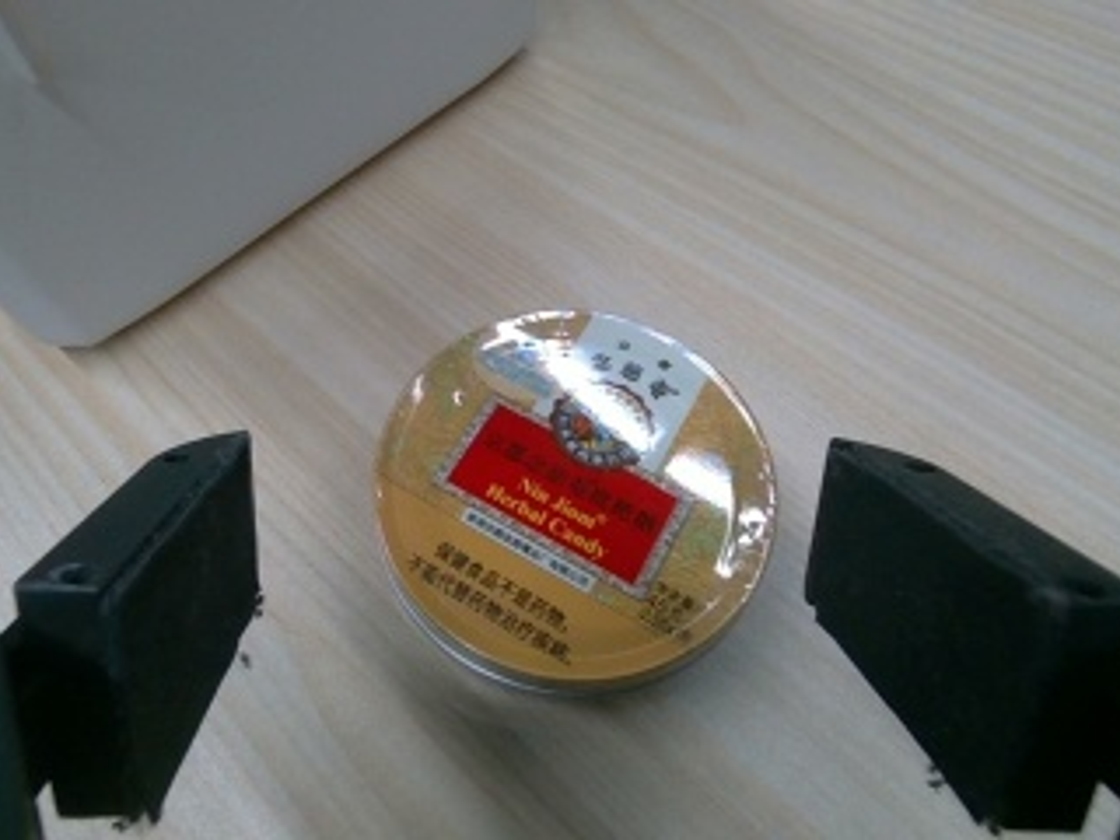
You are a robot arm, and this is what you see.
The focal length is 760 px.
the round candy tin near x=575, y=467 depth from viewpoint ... 132 millimeters
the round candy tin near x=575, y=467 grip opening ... 66 millimeters
